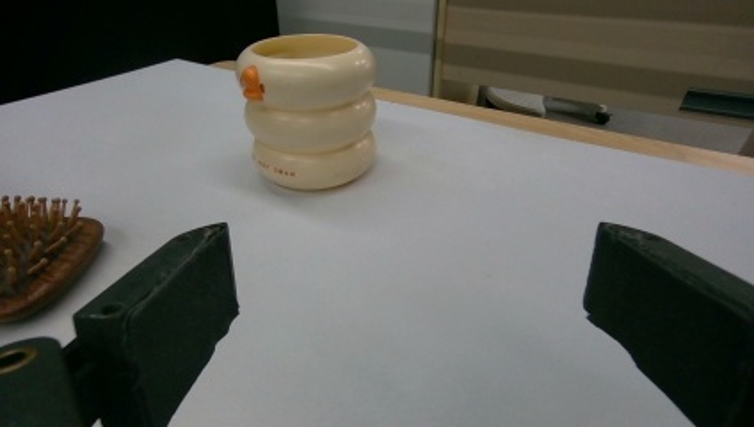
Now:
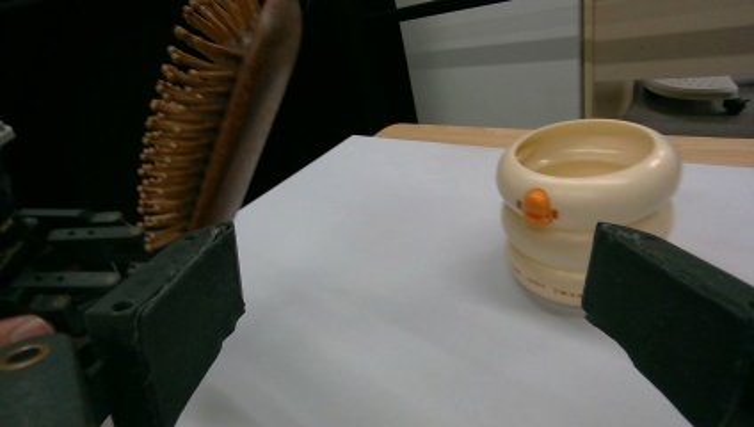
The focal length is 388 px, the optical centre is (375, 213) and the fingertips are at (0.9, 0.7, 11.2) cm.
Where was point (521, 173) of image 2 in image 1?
[249, 56]
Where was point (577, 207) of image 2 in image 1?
[277, 82]
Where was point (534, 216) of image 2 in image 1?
[249, 91]
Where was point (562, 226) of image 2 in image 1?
[273, 104]
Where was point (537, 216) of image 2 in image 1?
[251, 90]
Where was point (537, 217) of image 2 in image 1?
[251, 92]
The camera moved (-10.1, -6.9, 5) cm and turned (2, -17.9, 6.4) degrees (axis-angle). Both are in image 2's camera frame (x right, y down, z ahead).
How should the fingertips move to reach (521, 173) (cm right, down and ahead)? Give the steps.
Same point in image 1: (249, 56)
Lens distortion: small
Without the rotation = (249, 56) rotated by (-2, 17.9, -6.4) degrees = (360, 87)
Shift in x = 360 − 521 = -161 px
Pixels from centre = 360 − 375 = -15 px
Depth = (focal length × move right − pixels from centre × move ahead) / shift = (388 × (-10.1) − (-15) × 5) / (-161) = (-3918.8 − (-75)) / (-161) = -3843.8 / (-161) = 23.9 cm
Right of the camera = (x − centre x) × depth / focal length = (521 − 375) × 23.9 / 388 = 9.0 cm
Down from the camera = (y − centre y) × depth / focal length = (173 − 213) × 23.9 / 388 = -2.5 cm
Offset = (right, down, depth) − fingertips = (9.0, -2.5, 23.9) − (0.9, 0.7, 11.2) = (8.1, -3.2, 12.7) cm
Would the fingertips close on that exact spot? no
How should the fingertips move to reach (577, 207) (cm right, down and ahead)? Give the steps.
Same point in image 1: (277, 82)
Lens distortion: small
Without the rotation = (277, 82) rotated by (-2, 17.9, -6.4) degrees = (388, 106)
Shift in x = 388 − 577 = -189 px
Pixels from centre = 388 − 375 = 13 px
Depth = (focal length × move right − pixels from centre × move ahead) / shift = (388 × (-10.1) − 13 × 5) / (-189) = (-3918.8 − 65) / (-189) = -3983.8 / (-189) = 21.1 cm
Right of the camera = (x − centre x) × depth / focal length = (577 − 375) × 21.1 / 388 = 11.0 cm
Down from the camera = (y − centre y) × depth / focal length = (207 − 213) × 21.1 / 388 = -0.3 cm
Offset = (right, down, depth) − fingertips = (11.0, -0.3, 21.1) − (0.9, 0.7, 11.2) = (10.1, -1.0, 9.9) cm
Would the fingertips close on that exact spot? no
